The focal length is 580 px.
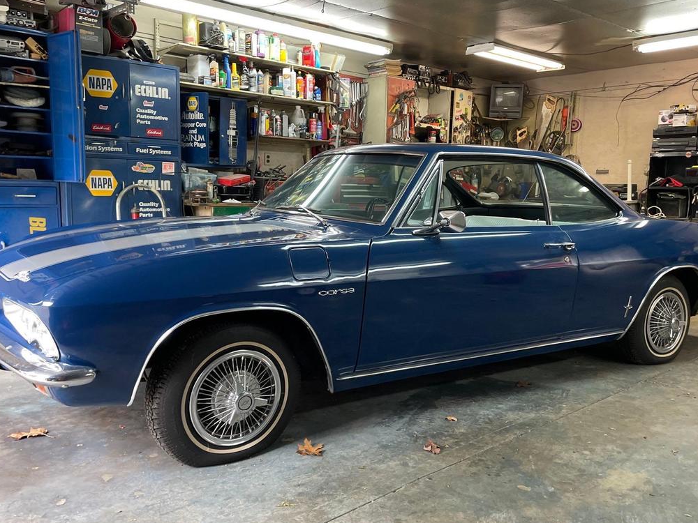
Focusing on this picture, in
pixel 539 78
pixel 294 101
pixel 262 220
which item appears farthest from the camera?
pixel 539 78

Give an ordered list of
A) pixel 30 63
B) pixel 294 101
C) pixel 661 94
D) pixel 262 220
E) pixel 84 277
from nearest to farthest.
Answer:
pixel 84 277
pixel 262 220
pixel 30 63
pixel 294 101
pixel 661 94

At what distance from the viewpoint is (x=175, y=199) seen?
21.4ft

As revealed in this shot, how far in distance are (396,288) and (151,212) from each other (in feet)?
13.8

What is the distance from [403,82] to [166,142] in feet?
14.1

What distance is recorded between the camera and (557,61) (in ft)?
31.1

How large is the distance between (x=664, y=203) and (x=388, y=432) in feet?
24.7

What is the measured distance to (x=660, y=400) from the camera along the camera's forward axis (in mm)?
3747

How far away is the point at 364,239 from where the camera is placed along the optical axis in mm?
2947

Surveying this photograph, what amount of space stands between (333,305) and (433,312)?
63 cm

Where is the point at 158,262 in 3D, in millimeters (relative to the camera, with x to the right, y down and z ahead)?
(-806, 5, 2483)

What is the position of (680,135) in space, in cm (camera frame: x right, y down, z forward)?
(499, -189, 855)

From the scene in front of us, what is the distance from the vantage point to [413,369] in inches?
124

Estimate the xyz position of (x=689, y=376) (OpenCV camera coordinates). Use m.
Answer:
(2.56, 0.87, 4.27)

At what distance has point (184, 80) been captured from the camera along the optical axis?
23.1 ft

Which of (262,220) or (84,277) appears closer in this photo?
(84,277)

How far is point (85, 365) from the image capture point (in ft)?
7.66

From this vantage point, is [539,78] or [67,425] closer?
[67,425]

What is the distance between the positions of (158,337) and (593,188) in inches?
123

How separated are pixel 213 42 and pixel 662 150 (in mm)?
6731

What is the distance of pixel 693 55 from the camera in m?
9.05

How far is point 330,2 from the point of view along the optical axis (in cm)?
692

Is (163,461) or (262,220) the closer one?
(163,461)
